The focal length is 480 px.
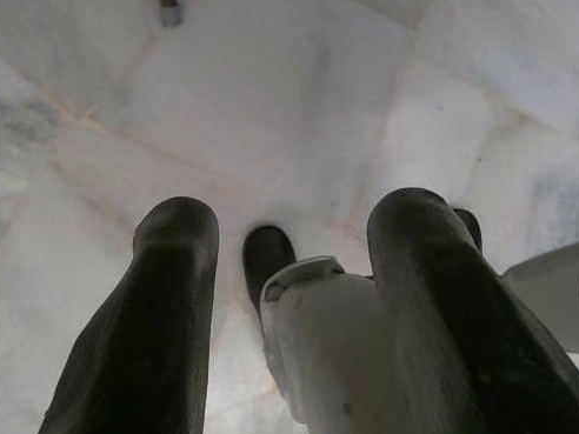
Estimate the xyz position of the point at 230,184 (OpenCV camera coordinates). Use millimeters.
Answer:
(-77, -42, 612)

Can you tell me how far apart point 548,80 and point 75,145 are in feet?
2.072

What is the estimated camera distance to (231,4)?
1.960 ft

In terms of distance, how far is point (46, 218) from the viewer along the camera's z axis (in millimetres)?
587

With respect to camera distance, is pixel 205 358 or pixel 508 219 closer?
pixel 205 358

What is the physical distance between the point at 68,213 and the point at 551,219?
25.23 inches

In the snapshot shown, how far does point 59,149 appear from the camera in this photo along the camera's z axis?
1.912ft

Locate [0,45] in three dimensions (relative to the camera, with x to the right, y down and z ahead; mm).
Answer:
(-361, -214, 567)

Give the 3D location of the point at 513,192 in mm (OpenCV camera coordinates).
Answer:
(301, -34, 666)

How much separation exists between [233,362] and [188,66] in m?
0.385

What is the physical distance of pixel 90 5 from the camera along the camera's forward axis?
22.66 inches

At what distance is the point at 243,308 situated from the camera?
62.6 centimetres

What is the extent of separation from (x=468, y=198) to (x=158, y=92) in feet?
1.413

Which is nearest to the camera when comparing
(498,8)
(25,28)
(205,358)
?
(205,358)

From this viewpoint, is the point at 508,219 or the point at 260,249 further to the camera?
the point at 508,219

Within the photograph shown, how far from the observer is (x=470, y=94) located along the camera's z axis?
2.127ft

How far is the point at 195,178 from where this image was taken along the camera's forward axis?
0.606m

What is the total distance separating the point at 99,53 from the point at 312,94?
0.901 feet

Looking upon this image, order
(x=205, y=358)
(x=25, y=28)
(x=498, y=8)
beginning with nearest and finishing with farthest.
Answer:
(x=205, y=358) < (x=25, y=28) < (x=498, y=8)

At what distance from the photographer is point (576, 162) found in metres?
0.677

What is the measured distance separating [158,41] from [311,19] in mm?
198

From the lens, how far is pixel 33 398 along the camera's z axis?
603 mm
